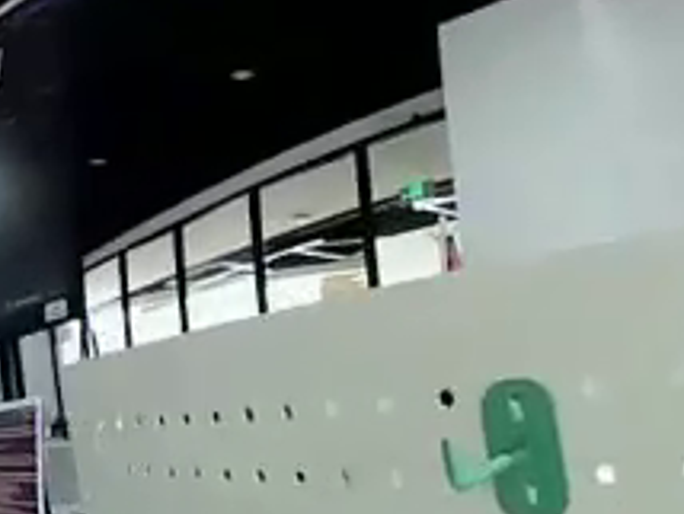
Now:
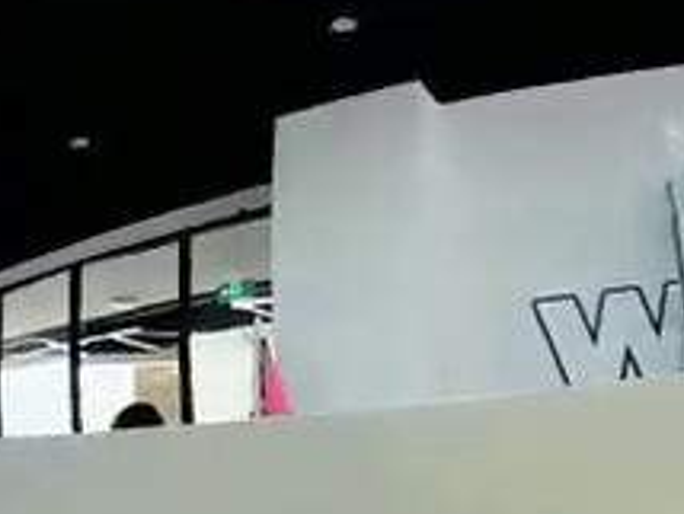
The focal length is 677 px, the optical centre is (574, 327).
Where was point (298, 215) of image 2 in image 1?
[472, 114]
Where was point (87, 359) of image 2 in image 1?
[274, 274]
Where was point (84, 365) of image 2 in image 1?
[271, 281]
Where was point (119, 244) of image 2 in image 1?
[296, 162]
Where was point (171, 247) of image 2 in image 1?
[346, 159]
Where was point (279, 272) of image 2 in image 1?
[460, 171]
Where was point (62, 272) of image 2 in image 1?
[244, 195]
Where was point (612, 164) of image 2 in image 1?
out of view
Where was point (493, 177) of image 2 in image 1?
[663, 61]
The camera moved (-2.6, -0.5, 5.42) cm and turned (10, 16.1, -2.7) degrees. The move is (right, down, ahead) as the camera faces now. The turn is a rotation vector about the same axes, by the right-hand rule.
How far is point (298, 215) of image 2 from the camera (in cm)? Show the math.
In image 1: (472, 114)
Lens distortion: too large to triangulate
Depth by eye ≈ 262.6 cm
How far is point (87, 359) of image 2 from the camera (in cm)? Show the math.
In image 1: (274, 274)
Lens distortion: too large to triangulate
Depth by eye ≈ 328.4 cm
